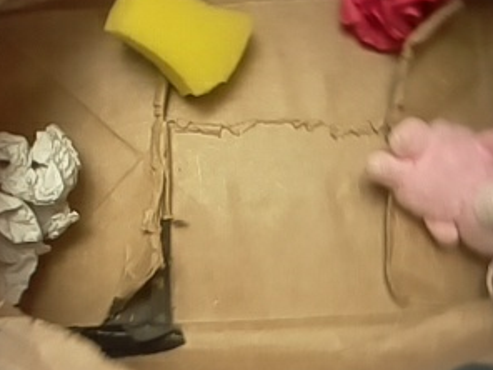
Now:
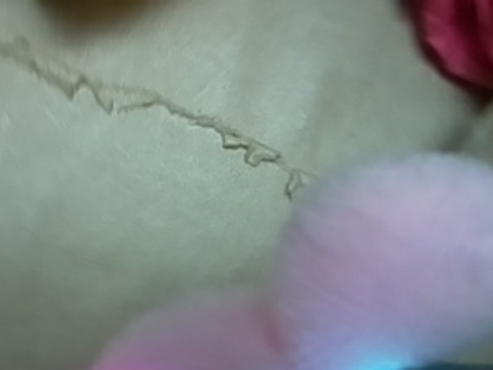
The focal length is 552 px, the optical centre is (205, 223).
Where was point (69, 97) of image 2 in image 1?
[219, 136]
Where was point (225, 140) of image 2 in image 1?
[294, 125]
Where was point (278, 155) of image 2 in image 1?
[320, 121]
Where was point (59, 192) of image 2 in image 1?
[232, 179]
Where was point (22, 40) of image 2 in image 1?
[189, 122]
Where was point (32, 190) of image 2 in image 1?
[220, 183]
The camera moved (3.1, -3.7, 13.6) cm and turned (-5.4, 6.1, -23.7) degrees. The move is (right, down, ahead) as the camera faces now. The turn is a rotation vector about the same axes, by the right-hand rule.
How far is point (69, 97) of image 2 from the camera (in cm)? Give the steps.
Same point in image 1: (219, 136)
Lens distortion: small
Corrected for the turn = (219, 136) rotated by (5.4, -6.1, 23.7) degrees = (207, 84)
Disparity in x = 207 − 69 = 138 px
Pixels from centre = 207 − 205 = 2 px
Depth = (focal length × move right − pixels from centre × move ahead) ÷ disparity = (552 × 3.1 − 2 × 13.6) ÷ 138 = (1711.2 − 27.2) ÷ 138 = 1684 ÷ 138 = 12.2 cm
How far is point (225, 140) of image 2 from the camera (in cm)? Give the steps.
Same point in image 1: (294, 125)
Lens distortion: small
Corrected for the turn = (294, 125) rotated by (5.4, -6.1, 23.7) degrees = (280, 106)
Disparity in x = 280 − 225 = 55 px
Pixels from centre = 280 − 205 = 75 px
Depth = (focal length × move right − pixels from centre × move ahead) ÷ disparity = (552 × 3.1 − 75 × 13.6) ÷ 55 = (1711.2 − 1020) ÷ 55 = 691.2 ÷ 55 = 12.6 cm
